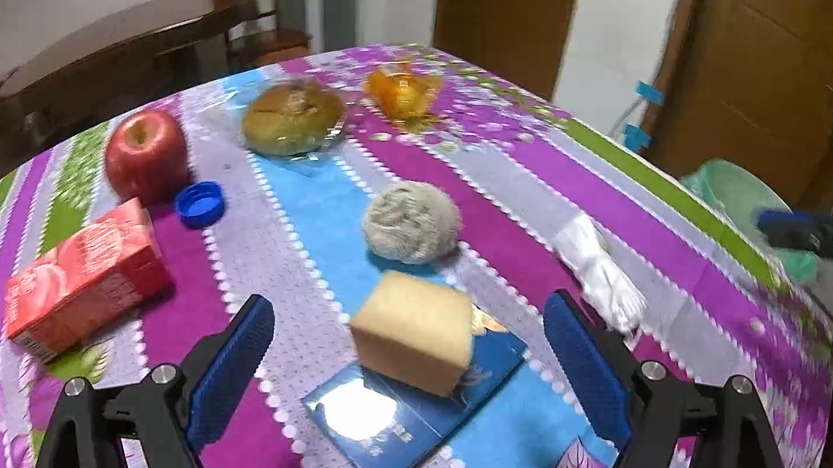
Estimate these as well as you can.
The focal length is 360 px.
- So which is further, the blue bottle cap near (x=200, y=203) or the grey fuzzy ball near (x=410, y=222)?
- The blue bottle cap
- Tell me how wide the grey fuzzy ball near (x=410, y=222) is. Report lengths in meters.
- 0.057 m
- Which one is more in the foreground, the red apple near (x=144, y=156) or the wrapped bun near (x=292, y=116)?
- The red apple
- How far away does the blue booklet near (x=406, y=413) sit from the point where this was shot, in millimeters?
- 138 mm
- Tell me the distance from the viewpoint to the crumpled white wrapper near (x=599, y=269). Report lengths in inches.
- 7.8 in
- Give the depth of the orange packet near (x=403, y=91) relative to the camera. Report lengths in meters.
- 0.345 m
